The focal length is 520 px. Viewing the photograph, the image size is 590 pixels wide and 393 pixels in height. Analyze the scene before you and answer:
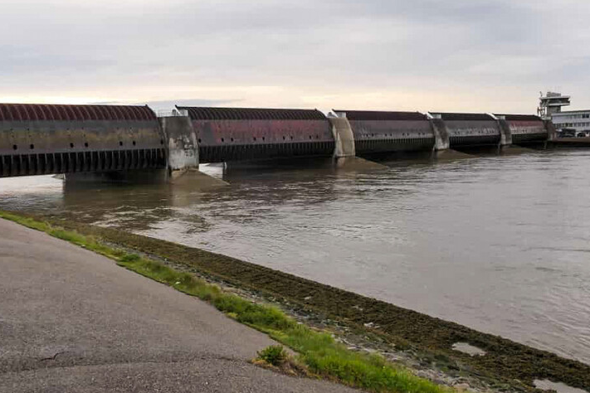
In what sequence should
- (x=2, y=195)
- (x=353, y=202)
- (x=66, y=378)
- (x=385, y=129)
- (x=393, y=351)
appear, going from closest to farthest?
1. (x=66, y=378)
2. (x=393, y=351)
3. (x=353, y=202)
4. (x=2, y=195)
5. (x=385, y=129)

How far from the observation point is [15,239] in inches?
542

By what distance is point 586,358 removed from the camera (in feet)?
35.8

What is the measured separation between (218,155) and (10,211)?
22.5 metres

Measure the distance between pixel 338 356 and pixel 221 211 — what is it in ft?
75.7

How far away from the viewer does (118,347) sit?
249 inches

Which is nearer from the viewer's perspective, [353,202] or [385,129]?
[353,202]

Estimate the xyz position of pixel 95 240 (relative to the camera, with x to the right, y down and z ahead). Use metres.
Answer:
(-7.42, 1.62, 18.71)

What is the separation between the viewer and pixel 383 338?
10.9 metres

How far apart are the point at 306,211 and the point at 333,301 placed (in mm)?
16549

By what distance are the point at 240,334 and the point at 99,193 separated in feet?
111

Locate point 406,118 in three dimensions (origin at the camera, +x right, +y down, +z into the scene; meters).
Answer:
(15.95, -11.25, 75.84)

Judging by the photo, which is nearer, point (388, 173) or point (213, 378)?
point (213, 378)

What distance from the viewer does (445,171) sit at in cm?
5747

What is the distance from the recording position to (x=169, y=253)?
17.9 meters

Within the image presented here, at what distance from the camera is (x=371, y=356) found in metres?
9.40

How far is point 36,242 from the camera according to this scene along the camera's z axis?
14.2m

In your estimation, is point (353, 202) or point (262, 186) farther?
point (262, 186)

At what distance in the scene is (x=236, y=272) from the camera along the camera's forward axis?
51.7 ft

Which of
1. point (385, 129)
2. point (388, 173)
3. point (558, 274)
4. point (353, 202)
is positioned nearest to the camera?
point (558, 274)

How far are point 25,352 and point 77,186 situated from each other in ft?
137

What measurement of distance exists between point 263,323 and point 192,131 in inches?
1475

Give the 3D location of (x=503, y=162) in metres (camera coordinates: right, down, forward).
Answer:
(27.66, -4.67, 71.45)
